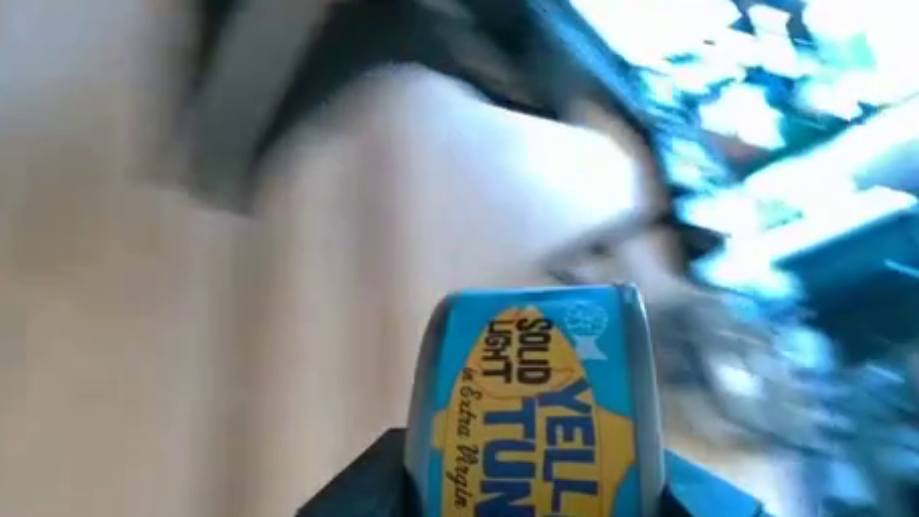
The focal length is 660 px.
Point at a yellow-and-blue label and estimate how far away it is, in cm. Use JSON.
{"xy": [530, 487], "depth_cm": 7.9}
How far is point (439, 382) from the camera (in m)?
0.088
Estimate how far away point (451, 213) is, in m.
0.335
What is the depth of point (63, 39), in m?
0.202
